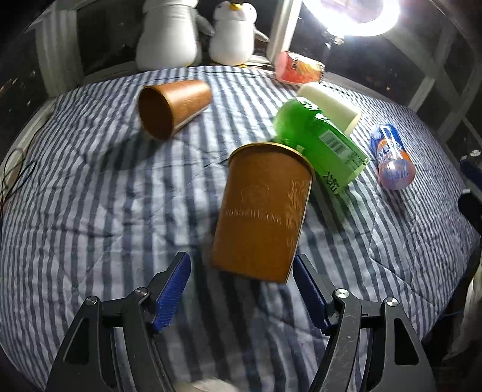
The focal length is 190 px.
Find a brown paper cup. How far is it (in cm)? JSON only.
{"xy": [262, 211], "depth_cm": 11.0}
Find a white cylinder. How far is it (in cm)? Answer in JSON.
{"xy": [330, 107], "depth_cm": 22.0}
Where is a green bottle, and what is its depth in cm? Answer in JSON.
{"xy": [319, 142], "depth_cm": 18.1}
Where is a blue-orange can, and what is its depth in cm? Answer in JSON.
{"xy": [392, 157], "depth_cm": 20.5}
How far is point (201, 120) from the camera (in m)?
0.244
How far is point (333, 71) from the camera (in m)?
0.534
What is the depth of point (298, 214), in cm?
11.8
